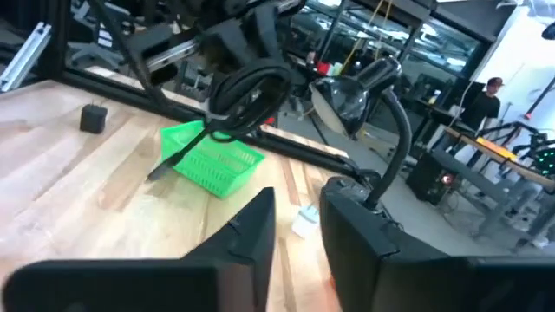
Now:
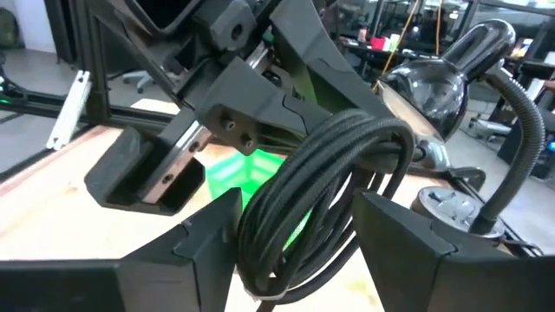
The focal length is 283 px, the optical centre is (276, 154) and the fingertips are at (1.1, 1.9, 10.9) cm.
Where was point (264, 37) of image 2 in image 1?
[244, 17]
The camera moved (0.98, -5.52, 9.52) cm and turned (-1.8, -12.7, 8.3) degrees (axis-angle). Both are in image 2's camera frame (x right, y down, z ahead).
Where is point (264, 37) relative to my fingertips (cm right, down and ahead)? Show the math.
Match in image 1: (244, 17)
Lens distortion: small, but the point shifts too little to triangulate reliably
Depth ≈ 13.1 cm
Right of the camera = (x - centre x) × depth / focal length = (264 - 276) × 13.1 / 283 = -0.6 cm
Down from the camera = (y - centre y) × depth / focal length = (37 - 154) × 13.1 / 283 = -5.4 cm
From the fingertips = (right, down, depth) - fingertips = (-0.6, -5.4, 13.1) - (1.1, 1.9, 10.9) = (-1.7, -7.3, 2.2) cm
Would closing now pinch that exact spot? no
